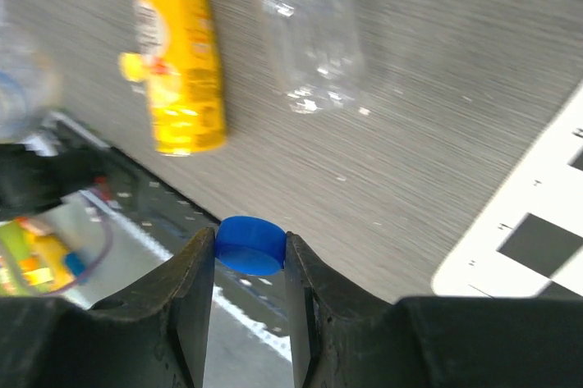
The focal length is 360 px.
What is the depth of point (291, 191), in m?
0.347
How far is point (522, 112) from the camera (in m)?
0.218
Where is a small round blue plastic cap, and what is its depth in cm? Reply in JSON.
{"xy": [250, 238], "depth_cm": 13.6}
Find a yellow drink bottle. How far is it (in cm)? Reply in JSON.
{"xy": [173, 63], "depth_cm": 29.9}
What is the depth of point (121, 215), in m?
0.556
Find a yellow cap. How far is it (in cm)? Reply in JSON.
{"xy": [132, 70], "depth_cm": 39.9}
